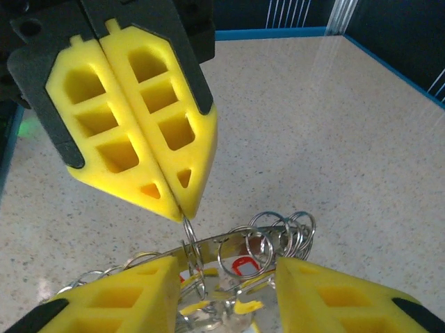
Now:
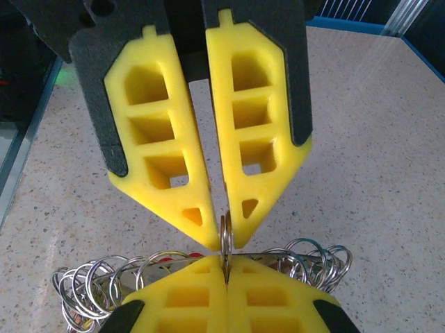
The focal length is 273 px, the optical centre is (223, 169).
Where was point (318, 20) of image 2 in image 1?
[264, 32]
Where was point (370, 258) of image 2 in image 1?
[347, 242]
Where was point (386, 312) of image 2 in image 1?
hidden
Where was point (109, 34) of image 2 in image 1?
moved
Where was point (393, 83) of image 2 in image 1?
[342, 77]
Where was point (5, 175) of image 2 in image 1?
out of view
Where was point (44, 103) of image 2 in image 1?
[9, 156]
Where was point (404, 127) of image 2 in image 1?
[359, 115]
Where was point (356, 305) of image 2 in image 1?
hidden
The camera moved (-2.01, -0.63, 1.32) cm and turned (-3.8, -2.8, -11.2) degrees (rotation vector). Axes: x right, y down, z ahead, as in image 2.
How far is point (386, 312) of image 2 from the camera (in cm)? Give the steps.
Match in image 1: hidden, so can't triangulate
Depth by eye: about 25.2 cm
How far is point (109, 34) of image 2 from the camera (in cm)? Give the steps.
Match in image 1: it moved, so can't triangulate
Depth by eye: about 6.8 cm
